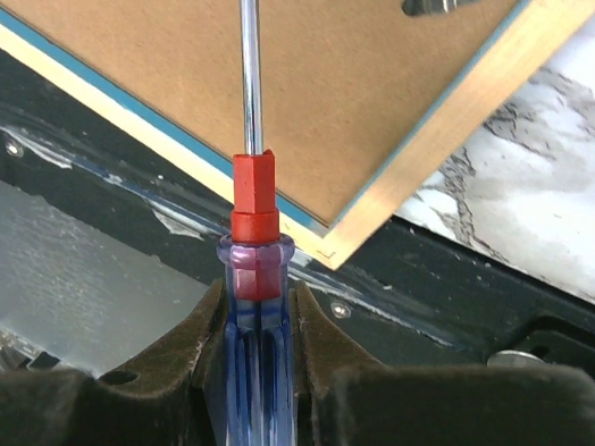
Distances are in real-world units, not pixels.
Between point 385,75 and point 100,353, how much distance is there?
1.630 ft

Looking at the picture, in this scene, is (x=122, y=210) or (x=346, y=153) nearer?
(x=346, y=153)

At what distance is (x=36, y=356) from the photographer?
0.616 metres

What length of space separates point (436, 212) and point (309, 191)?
56mm

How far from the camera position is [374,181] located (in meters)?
0.183

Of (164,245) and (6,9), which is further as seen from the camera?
(164,245)

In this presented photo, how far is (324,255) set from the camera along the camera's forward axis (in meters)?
0.211

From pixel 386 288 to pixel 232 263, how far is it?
143 mm

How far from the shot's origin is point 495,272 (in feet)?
0.668

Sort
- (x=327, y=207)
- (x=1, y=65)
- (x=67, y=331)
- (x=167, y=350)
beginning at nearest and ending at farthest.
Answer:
(x=167, y=350)
(x=327, y=207)
(x=1, y=65)
(x=67, y=331)

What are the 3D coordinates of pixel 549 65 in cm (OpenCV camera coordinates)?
(7.8, -4.9, 14.0)

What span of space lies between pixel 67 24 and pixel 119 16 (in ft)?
0.106

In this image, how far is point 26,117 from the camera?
0.270m

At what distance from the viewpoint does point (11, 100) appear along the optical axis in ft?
0.873

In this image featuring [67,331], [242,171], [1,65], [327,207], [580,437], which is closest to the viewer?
[580,437]

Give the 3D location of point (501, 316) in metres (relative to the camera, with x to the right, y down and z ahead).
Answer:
(0.100, 0.046, 0.219)

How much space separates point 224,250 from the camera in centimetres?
11.6

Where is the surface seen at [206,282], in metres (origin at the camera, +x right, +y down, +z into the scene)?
(-0.063, 0.041, 0.306)

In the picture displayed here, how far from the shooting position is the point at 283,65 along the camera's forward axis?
167 millimetres

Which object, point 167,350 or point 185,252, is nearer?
point 167,350

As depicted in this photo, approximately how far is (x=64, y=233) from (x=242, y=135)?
0.226 metres

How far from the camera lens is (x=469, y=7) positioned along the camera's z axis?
130 mm

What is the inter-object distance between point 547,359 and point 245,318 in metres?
0.178
